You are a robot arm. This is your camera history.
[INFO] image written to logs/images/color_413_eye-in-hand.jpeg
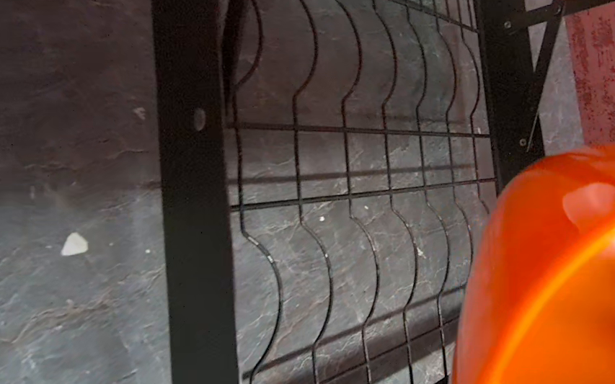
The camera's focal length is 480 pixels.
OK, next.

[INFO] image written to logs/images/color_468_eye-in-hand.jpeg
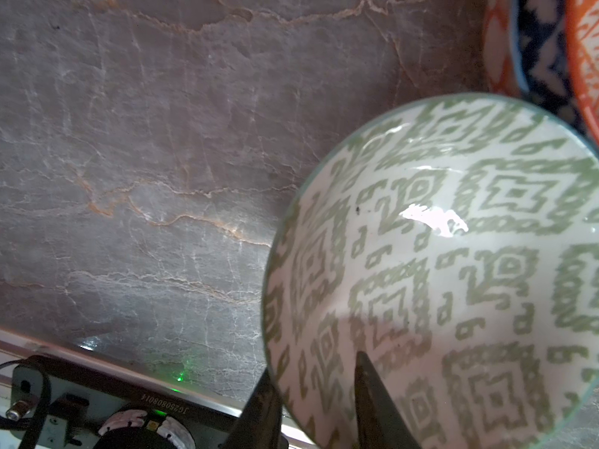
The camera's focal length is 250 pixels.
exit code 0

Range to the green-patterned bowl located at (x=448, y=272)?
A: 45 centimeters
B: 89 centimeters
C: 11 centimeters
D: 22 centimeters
C: 11 centimeters
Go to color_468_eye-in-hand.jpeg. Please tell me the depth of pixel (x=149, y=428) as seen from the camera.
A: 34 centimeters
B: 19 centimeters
B: 19 centimeters
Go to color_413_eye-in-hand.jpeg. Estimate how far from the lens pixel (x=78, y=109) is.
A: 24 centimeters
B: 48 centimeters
A: 24 centimeters
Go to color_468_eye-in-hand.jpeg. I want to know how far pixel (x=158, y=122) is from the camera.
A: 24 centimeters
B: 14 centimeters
B: 14 centimeters
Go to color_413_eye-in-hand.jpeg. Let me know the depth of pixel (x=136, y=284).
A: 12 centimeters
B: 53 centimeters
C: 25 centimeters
C: 25 centimeters
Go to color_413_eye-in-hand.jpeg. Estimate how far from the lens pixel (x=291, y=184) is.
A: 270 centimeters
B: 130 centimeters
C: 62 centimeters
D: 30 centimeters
D: 30 centimeters
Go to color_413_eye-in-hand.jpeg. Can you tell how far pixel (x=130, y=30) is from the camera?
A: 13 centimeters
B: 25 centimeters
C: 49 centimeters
B: 25 centimeters
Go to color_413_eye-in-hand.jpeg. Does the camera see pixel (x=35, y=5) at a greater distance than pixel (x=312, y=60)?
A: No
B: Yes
A: No
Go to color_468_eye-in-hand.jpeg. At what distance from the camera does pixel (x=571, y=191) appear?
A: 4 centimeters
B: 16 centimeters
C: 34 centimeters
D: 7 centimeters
D: 7 centimeters
